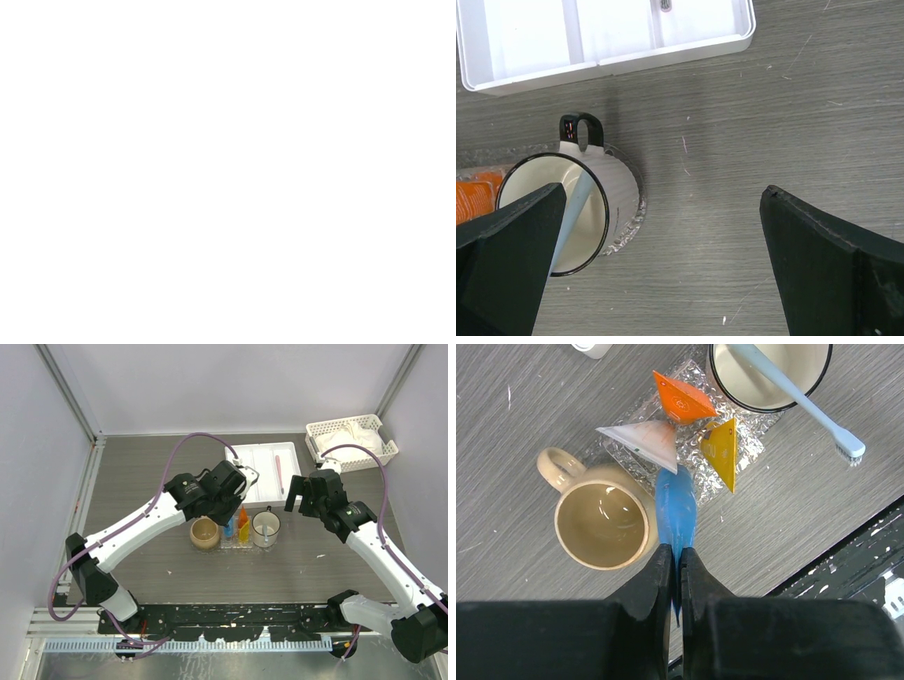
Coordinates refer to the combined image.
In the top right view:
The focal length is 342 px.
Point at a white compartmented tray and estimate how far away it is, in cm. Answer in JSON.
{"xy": [525, 29], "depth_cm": 34.6}
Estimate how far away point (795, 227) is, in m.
0.11
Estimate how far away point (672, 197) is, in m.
0.33
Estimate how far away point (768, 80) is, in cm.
31.0
